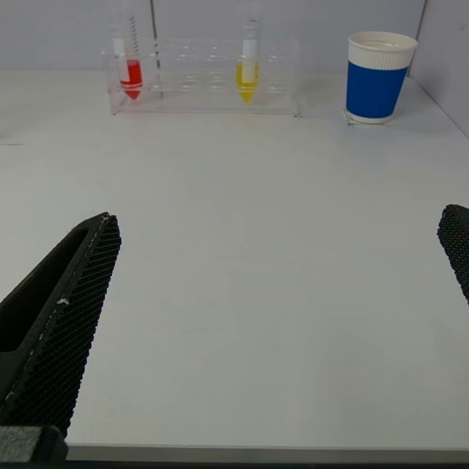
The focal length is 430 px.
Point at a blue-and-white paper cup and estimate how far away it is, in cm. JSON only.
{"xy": [381, 51], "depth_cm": 45.6}
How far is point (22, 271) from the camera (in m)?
0.30
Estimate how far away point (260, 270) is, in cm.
31.2
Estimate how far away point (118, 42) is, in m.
0.49
